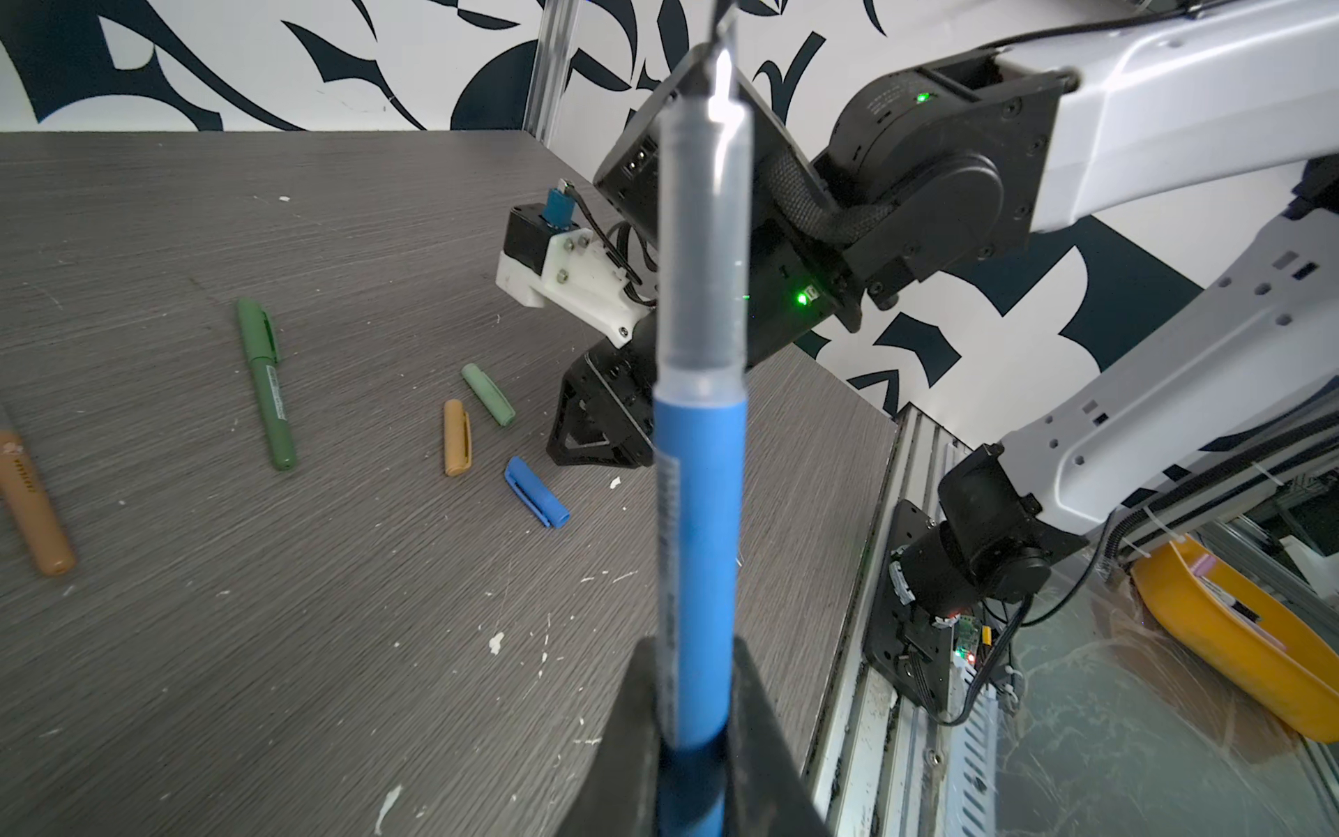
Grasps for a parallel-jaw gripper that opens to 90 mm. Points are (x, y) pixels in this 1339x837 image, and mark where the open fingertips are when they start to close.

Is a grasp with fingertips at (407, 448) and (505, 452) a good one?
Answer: Yes

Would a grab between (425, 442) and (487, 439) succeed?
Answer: Yes

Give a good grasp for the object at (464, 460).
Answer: [[426, 441], [487, 442]]

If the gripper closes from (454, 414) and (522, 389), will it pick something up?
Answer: No

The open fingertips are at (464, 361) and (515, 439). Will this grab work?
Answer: Yes

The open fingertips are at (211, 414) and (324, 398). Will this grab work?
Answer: Yes

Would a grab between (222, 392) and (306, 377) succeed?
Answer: Yes

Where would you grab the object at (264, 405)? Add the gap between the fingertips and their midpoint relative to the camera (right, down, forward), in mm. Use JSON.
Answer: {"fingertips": [[230, 386], [302, 377]], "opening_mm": 36, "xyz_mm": [-275, -11, 306]}

